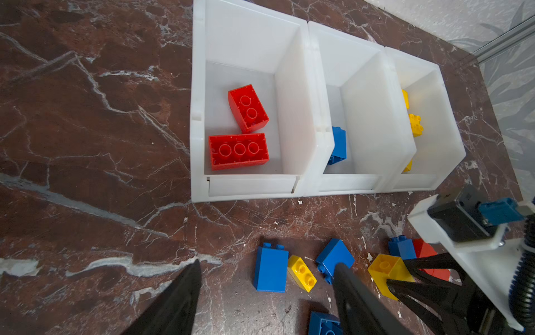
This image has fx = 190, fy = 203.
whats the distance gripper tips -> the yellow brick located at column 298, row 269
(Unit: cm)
12.2cm

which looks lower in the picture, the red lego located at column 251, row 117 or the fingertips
the fingertips

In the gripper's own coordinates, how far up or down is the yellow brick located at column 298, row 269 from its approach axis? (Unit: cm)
down 9.3cm

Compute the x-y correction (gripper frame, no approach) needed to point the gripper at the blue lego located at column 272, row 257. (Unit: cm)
right 0.6cm, down 8.3cm

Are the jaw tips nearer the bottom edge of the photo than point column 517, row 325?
no

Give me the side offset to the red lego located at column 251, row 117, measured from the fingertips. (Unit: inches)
left 0.7in

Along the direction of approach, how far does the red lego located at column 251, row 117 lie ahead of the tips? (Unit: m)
0.168m

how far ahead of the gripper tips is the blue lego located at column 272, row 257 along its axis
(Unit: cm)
7.6cm

